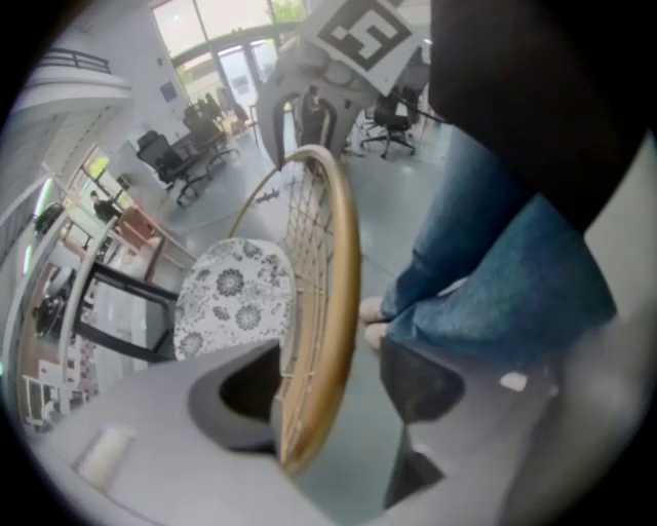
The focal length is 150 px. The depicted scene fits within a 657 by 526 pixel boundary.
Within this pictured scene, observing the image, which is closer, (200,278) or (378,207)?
(200,278)

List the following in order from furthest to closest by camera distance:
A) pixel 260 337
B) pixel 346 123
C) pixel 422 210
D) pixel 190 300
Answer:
pixel 422 210 > pixel 190 300 > pixel 260 337 > pixel 346 123

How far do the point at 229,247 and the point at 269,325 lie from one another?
0.887 ft

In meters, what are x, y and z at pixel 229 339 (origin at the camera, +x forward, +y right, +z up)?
(0.331, -0.256, -0.195)

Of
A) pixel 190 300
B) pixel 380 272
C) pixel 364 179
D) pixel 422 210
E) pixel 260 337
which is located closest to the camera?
pixel 260 337

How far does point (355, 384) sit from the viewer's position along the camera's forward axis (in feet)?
2.099

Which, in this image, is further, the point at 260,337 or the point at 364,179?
the point at 364,179

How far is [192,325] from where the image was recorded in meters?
0.350

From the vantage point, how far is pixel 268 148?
0.151 meters

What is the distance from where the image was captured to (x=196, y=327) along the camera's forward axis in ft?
1.140

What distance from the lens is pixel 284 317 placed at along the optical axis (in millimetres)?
321

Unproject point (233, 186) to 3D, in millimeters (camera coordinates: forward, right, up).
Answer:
(1716, -1263, 1008)

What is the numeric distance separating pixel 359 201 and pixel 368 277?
0.737 metres

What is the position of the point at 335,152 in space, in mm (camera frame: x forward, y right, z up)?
(168, 6, 137)

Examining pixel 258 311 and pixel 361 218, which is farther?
pixel 361 218

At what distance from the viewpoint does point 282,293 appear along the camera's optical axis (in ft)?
1.155

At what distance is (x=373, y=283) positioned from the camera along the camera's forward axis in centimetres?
93.4

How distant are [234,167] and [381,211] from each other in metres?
2.352

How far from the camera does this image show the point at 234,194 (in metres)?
1.620

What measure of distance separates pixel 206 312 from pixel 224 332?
0.093 m

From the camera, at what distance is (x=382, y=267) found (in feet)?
3.218

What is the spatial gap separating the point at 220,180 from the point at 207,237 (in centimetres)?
122.4

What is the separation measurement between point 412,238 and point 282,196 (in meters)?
1.273
